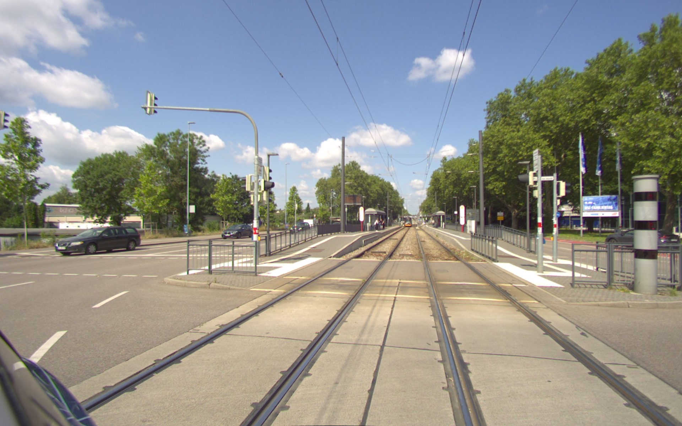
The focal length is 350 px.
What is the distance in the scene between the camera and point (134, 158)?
60854 mm

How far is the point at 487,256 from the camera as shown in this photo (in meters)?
16.1

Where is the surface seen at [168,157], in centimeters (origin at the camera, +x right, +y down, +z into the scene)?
(-2961, -939, 6297)

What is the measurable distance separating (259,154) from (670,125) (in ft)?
117

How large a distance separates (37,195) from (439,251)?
27.6 m

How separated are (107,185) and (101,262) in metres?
47.2

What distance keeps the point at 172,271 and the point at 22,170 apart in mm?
19306

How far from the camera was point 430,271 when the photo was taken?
11066 millimetres

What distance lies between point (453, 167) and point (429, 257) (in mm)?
54294

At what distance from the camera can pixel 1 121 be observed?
15.7 metres

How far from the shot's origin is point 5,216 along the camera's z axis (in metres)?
70.3

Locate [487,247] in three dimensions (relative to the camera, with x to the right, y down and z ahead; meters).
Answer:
(6.44, 1.46, 15.01)

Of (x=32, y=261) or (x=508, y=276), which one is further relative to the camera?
(x=32, y=261)

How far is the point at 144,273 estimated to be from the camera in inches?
442

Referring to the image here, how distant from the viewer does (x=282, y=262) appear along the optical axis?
13.3 meters

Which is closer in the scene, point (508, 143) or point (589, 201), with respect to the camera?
point (589, 201)

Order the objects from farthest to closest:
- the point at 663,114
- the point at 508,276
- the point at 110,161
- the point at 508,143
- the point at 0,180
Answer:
the point at 110,161
the point at 508,143
the point at 663,114
the point at 0,180
the point at 508,276

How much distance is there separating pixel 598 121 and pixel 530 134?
21.1 ft

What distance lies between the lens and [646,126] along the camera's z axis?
1181 inches

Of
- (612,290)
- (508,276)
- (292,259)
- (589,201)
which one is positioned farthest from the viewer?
(589,201)

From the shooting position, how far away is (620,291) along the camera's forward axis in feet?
25.1

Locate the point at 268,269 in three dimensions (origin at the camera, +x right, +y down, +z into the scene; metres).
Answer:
(-2.12, 1.80, 11.24)

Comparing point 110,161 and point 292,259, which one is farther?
point 110,161
